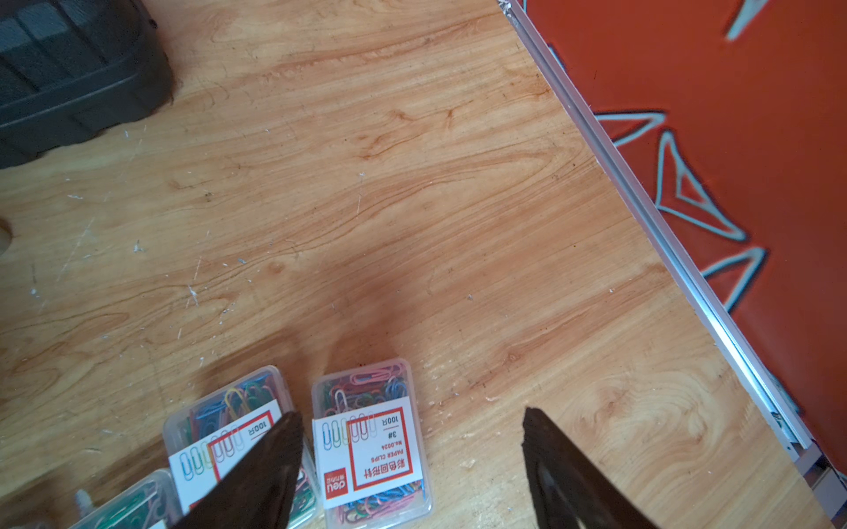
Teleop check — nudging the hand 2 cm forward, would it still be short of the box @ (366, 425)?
yep
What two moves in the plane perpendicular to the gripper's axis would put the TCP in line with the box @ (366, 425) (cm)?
2.5 cm left and 4.6 cm down.
